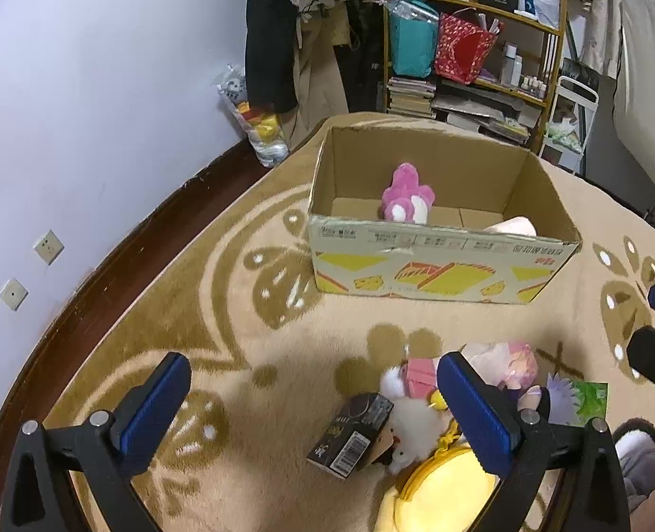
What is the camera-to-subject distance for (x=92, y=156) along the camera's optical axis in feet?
2.15

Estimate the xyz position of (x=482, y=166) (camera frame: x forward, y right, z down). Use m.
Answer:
(0.296, 0.184, -0.118)

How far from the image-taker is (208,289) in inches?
12.24

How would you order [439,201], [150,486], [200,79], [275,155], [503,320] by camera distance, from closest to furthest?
[150,486] < [503,320] < [439,201] < [200,79] < [275,155]

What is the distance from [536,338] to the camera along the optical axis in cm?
24.9

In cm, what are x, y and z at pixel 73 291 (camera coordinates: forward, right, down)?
(73.0, -88.6, 8.5)

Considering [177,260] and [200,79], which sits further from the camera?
[200,79]

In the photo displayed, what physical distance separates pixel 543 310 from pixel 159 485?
1.411 ft

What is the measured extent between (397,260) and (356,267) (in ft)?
0.12

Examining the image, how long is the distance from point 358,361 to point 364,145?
224 millimetres

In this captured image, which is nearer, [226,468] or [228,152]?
[226,468]

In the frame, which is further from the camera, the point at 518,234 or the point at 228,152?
the point at 228,152

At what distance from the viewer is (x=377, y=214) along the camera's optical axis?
35.1 cm

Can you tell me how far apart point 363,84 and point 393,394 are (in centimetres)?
123.2

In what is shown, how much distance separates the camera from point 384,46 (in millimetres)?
897

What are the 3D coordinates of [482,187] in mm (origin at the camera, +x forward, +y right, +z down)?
(321, 196, -98)

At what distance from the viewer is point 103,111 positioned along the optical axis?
0.62 meters

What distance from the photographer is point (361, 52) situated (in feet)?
3.25

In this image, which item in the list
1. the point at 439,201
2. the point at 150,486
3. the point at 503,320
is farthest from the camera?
the point at 439,201

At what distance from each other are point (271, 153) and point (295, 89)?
1.015 ft

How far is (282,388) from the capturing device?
231 millimetres

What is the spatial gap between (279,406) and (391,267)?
15.1 centimetres

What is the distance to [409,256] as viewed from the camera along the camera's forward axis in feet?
0.75
